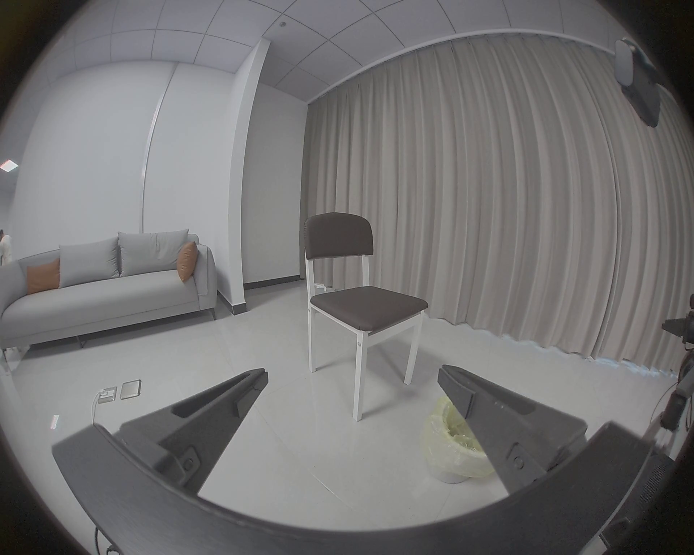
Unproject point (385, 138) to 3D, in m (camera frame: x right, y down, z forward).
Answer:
(0.404, -1.465, 1.650)

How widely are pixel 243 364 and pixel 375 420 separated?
0.764 meters

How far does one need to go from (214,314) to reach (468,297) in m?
2.212

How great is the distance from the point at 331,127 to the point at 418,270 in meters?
2.197

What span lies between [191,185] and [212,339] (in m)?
1.775

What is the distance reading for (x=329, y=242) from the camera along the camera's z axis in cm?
82.1

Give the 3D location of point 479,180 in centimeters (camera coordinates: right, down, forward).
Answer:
(108.4, -80.6, 122.2)

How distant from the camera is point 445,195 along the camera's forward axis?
4.582 feet

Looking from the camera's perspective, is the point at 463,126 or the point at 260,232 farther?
the point at 260,232

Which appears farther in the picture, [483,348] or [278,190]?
[278,190]

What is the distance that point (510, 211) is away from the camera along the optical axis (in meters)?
1.079

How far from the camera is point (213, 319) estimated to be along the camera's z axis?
4.645 feet

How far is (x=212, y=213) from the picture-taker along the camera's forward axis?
5.270ft

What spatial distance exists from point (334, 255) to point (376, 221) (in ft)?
4.143

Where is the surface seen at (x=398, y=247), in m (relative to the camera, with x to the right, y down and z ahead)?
(0.513, -0.308, 1.795)

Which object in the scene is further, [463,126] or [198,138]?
[198,138]

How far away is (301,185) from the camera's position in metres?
2.660

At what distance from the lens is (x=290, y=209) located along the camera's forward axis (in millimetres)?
2619

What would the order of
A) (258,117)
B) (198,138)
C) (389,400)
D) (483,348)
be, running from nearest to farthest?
1. (389,400)
2. (483,348)
3. (198,138)
4. (258,117)

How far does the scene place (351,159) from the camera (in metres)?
1.955

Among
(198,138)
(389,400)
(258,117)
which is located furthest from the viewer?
(258,117)

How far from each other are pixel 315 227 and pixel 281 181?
7.142ft

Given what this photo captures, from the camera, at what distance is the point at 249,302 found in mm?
1882
